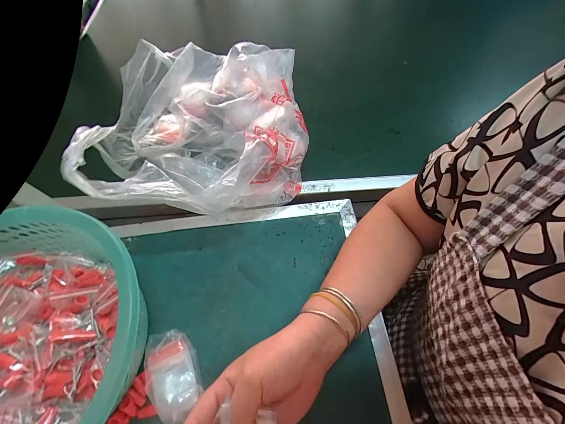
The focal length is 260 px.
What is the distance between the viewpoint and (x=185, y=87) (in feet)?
1.665

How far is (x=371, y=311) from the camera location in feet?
0.864

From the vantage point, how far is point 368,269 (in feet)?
0.928

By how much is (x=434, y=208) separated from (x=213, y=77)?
48.0 cm

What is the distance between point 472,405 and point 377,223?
18.2 centimetres

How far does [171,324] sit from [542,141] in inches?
15.58

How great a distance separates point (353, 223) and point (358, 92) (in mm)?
203

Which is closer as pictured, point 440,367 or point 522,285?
point 522,285

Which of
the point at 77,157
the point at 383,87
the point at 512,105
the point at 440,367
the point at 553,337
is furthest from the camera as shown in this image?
the point at 383,87

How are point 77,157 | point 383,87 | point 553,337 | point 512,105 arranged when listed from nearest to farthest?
point 553,337 < point 512,105 < point 77,157 < point 383,87

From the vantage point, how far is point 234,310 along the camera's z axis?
32.4 centimetres

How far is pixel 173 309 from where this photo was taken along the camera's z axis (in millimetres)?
330

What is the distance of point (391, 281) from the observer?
281 millimetres

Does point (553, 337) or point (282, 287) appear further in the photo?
point (282, 287)

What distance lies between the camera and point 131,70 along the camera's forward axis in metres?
0.428

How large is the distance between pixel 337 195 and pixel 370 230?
100 mm

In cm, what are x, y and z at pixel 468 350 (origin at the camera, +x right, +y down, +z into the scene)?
(15.4, 11.4, 21.2)

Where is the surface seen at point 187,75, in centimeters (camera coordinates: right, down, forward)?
(-17.9, -25.8, 48.4)

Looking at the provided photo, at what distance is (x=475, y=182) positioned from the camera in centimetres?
21.7

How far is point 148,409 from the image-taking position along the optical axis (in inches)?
10.85

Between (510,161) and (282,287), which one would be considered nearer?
(510,161)

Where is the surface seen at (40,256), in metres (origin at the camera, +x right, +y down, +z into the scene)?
(-0.299, 0.055, 0.318)

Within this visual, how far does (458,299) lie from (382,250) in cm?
8.7
